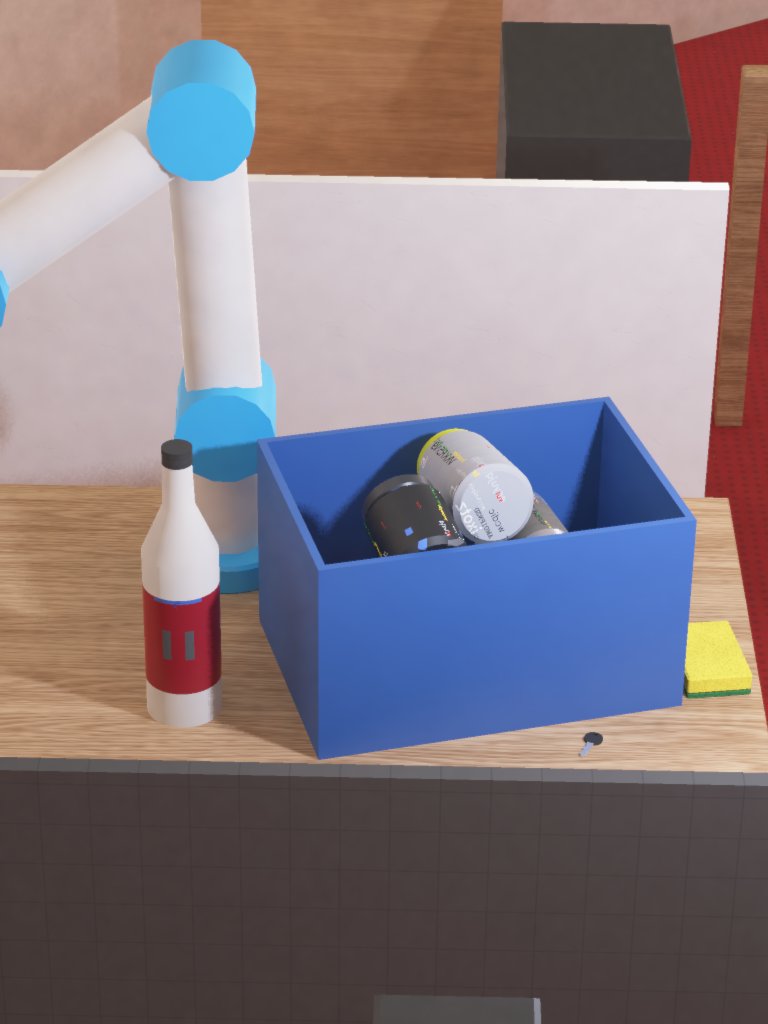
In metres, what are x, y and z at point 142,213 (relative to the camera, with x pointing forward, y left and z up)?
(3.370, 0.292, 0.360)

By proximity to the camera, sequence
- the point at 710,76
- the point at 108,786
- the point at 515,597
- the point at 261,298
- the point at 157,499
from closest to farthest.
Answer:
the point at 108,786 → the point at 515,597 → the point at 157,499 → the point at 261,298 → the point at 710,76

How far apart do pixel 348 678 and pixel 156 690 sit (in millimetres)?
207

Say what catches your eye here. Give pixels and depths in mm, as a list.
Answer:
- key (590, 742): 2771 mm
- sponge (714, 662): 2857 mm

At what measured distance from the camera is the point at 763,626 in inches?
183.02

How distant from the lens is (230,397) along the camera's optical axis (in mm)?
2890

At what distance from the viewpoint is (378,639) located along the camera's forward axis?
269.2 centimetres

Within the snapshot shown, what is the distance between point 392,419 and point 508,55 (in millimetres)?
1115

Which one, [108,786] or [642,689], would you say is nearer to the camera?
[108,786]

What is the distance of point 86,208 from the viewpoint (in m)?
2.761

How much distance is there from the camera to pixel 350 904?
258.5 centimetres

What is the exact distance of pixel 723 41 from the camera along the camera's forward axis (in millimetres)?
6926

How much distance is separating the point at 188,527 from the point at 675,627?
0.497 metres

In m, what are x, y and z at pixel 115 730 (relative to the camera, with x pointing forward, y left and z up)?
(2.785, 0.268, -0.218)

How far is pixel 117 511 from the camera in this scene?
10.335 ft

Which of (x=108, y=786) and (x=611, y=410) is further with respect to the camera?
(x=611, y=410)

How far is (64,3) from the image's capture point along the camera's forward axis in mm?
5792

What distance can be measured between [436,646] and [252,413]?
35.2 centimetres
